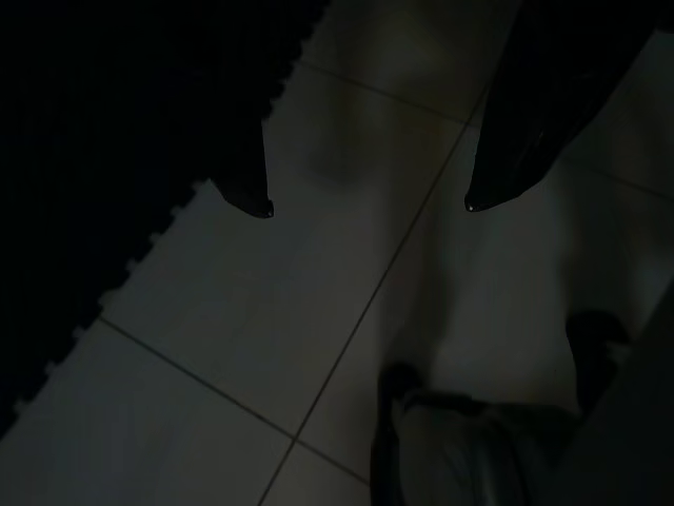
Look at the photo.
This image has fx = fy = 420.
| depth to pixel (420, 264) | 24.1 in |
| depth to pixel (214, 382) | 22.4 in |
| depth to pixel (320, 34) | 32.3 in |
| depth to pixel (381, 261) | 24.3 in |
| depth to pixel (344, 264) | 24.4 in |
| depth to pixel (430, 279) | 23.8 in |
